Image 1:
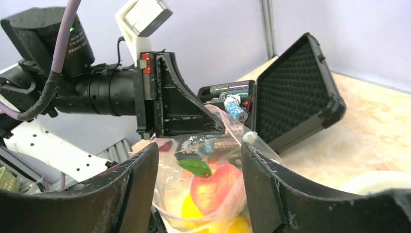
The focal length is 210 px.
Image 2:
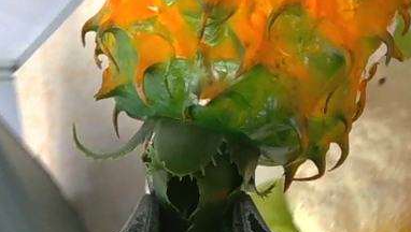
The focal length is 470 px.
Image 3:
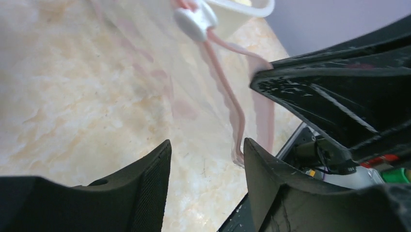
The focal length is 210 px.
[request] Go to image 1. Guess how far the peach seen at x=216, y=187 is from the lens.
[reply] Approx. 26.4 centimeters.
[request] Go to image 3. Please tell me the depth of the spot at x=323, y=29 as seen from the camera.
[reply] Approx. 62.4 centimeters.
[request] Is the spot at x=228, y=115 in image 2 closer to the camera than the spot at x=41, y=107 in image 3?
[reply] Yes.
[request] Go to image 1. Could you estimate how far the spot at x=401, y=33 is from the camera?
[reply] Approx. 52.4 centimeters.
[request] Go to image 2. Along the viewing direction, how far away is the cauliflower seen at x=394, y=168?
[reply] Approx. 18.7 centimeters.
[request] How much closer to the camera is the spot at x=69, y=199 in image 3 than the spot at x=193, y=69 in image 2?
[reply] 6.9 centimeters.
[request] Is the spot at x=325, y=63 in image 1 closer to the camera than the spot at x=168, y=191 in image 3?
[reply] No.
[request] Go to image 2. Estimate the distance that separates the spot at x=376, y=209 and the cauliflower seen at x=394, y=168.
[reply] Approx. 1.9 centimeters.
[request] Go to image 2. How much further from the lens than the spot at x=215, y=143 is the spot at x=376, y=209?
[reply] Approx. 6.7 centimeters.
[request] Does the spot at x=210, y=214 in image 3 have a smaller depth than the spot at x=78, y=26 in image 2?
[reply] Yes.
